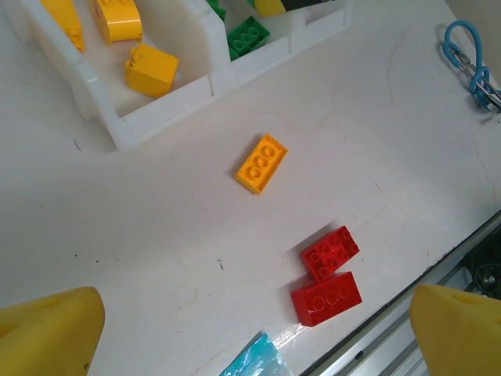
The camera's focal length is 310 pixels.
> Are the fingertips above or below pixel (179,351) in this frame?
Above
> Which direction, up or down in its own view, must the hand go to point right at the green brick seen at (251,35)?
Up
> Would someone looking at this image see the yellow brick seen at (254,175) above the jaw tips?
Yes
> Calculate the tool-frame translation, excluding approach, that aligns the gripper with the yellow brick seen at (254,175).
Right 1 mm, down 54 mm
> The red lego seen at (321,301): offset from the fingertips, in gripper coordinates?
Right 64 mm, down 149 mm, forward 145 mm
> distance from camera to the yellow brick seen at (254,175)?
317 mm
